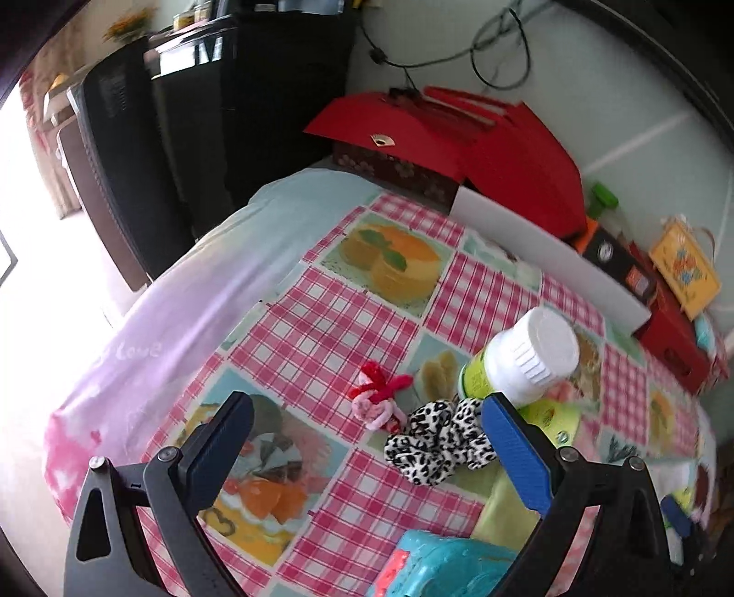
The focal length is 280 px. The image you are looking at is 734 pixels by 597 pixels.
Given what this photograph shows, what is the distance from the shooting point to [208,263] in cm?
26.0

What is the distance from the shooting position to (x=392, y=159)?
503 mm

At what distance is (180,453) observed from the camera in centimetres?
6.3

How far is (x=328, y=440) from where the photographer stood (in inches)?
7.61

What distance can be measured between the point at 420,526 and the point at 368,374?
12.6cm

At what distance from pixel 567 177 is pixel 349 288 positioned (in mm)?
425

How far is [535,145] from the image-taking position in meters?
0.335

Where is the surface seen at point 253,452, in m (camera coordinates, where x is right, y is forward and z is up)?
(-0.081, 0.175, -0.098)

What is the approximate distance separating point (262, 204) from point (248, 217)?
1.16 inches

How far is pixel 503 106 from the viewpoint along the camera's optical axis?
14.95 inches

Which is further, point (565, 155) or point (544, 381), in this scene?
point (565, 155)

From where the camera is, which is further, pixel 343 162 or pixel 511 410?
pixel 343 162

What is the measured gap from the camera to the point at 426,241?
32.4cm

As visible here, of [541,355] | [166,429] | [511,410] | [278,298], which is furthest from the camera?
[278,298]

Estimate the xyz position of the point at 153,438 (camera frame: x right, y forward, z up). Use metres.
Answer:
(-0.168, 0.161, -0.097)

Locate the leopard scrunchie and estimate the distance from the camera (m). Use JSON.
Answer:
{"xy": [437, 438], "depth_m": 0.189}

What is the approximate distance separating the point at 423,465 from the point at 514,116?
1.763ft

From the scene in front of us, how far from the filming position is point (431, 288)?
11.29 inches
